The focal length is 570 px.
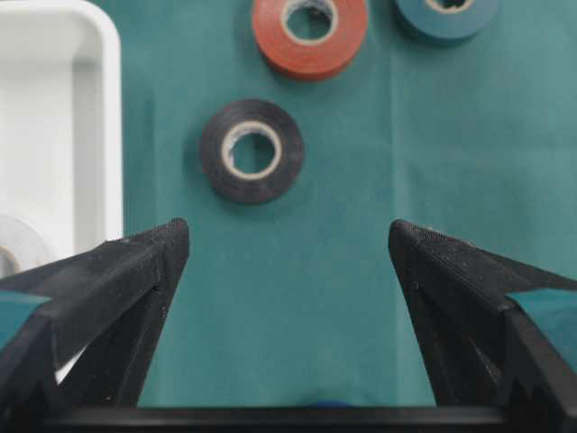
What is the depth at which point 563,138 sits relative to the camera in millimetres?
388

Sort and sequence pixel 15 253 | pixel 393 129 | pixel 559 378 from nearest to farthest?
pixel 559 378 < pixel 15 253 < pixel 393 129

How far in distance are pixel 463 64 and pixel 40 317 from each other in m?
0.362

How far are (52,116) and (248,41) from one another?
14.1cm

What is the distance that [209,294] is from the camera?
37.6cm

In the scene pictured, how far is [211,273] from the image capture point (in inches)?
14.85

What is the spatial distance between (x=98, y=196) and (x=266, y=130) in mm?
119

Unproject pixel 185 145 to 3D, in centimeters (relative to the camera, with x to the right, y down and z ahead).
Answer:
(-6.4, -4.4, 38.5)

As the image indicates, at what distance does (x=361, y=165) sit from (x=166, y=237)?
10.07 inches

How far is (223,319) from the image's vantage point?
0.375m

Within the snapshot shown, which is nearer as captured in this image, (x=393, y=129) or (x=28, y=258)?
(x=28, y=258)

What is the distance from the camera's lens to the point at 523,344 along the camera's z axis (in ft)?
0.295

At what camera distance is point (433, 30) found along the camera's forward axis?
37.6 cm

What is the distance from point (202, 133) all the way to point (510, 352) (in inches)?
11.73

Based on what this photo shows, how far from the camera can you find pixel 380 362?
0.373m

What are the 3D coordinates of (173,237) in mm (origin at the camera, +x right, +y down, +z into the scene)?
(-28, 7, 153)

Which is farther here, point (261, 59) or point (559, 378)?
point (261, 59)

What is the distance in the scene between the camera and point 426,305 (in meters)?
0.140

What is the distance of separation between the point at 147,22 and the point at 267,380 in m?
0.253

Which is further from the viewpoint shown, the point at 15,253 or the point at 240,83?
the point at 240,83

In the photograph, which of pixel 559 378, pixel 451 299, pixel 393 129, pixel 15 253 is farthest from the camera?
pixel 393 129

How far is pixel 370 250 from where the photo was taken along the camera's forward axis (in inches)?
14.95

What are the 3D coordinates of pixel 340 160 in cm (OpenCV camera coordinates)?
(4.0, -3.5, 38.5)
